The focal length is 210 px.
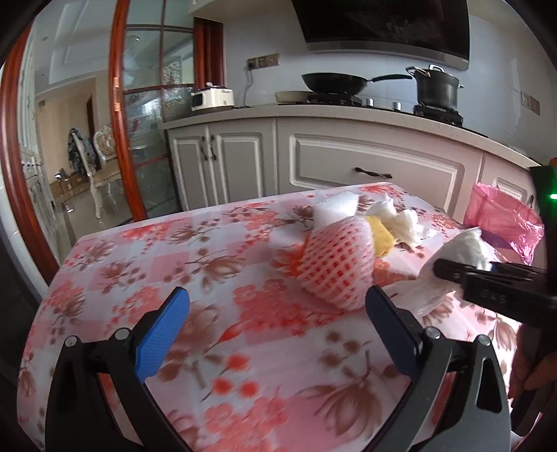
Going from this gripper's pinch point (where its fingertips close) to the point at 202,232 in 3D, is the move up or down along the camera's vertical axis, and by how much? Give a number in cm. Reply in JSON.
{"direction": "up", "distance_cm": 2.9}

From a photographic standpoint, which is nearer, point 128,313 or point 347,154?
point 128,313

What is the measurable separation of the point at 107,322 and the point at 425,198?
0.808 m

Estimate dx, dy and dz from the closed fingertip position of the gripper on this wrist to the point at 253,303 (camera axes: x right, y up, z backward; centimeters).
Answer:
(-2.4, -4.2, -8.0)

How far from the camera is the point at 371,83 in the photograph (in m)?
0.892

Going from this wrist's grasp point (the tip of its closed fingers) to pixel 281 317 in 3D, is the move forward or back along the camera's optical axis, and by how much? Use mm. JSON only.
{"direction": "forward", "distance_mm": 64}

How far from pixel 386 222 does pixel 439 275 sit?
0.455ft

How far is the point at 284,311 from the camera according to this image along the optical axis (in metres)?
0.202

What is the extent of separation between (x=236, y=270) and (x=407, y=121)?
0.592 metres

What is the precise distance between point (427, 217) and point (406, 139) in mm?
310

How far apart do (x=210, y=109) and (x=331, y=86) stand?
741 millimetres

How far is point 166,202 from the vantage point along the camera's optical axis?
1432mm

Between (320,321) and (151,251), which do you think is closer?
(320,321)

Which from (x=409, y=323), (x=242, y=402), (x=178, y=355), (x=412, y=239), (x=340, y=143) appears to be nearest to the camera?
(x=409, y=323)

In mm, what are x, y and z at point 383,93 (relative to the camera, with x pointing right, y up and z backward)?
(576, 732, -886)

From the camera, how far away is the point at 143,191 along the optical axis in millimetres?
1226

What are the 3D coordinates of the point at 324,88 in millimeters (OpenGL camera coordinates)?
(200, 595, -750)

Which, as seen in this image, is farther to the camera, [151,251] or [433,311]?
[151,251]

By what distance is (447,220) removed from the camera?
34.2 centimetres

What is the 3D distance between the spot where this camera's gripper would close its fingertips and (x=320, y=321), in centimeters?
8.9

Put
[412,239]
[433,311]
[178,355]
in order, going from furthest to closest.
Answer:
[412,239]
[433,311]
[178,355]

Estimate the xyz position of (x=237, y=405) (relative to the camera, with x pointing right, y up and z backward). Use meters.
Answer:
(-0.030, -0.134, -0.120)

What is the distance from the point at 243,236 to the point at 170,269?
0.119 meters

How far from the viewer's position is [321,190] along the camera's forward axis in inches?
18.37

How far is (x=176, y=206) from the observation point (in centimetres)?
150.8

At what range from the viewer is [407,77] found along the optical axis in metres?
0.568

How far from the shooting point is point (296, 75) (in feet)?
3.512
